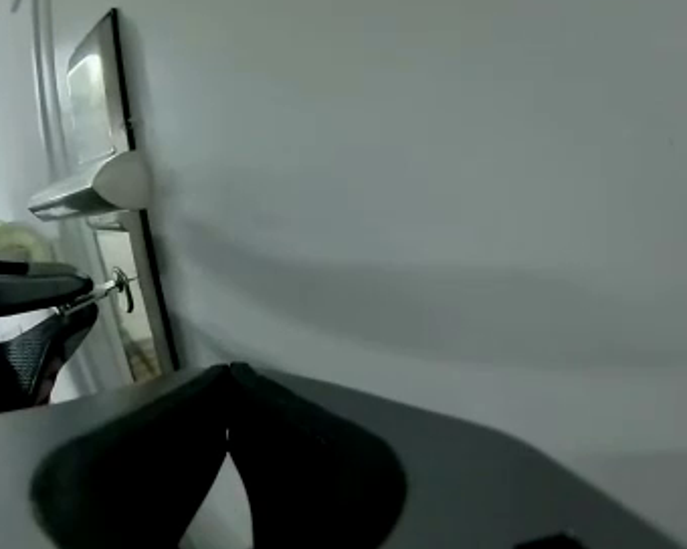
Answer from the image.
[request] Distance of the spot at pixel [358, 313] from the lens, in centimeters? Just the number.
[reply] 13.5
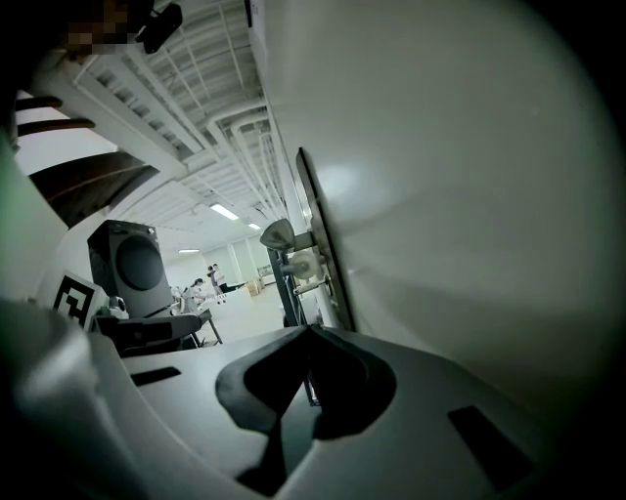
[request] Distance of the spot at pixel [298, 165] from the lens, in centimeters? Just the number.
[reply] 19.3
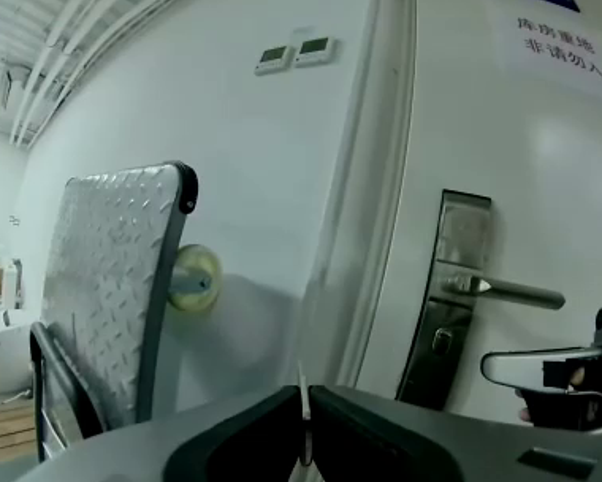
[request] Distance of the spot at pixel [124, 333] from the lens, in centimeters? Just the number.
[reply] 28.2
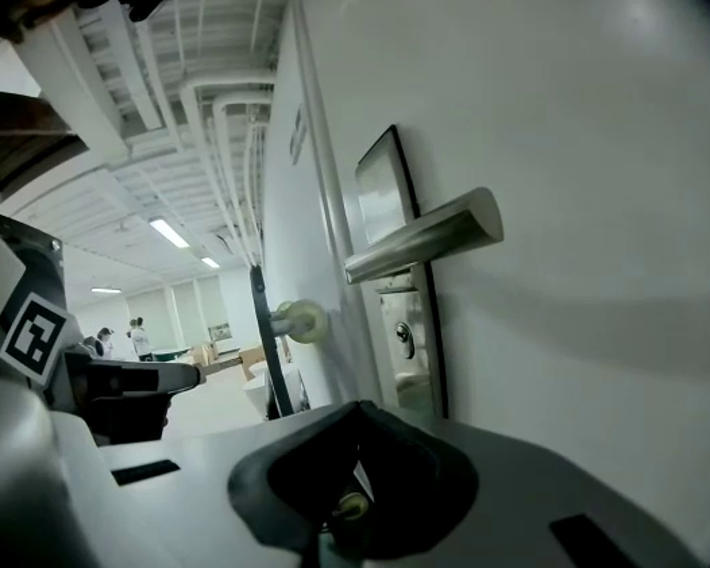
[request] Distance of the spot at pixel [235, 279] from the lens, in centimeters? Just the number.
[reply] 523.3
